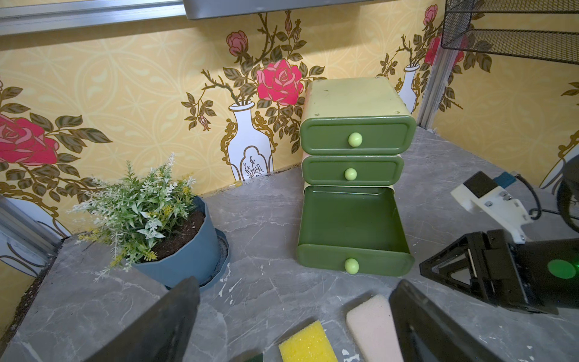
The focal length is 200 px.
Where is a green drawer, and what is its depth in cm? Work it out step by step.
Location: (377, 170)
Edges: (302, 171), (401, 171)
Size in pixels = 401 - 302 = 99 px
True size ~ 18.4 cm
Depth = focal length * true size / size in pixels = 200 * 18.4 / 99 = 37.2 cm
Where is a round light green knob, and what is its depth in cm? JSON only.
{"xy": [354, 140], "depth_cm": 35.2}
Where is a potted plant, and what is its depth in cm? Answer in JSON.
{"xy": [153, 219], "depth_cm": 27.6}
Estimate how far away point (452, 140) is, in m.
0.715
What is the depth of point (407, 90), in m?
0.696
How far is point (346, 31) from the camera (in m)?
0.516
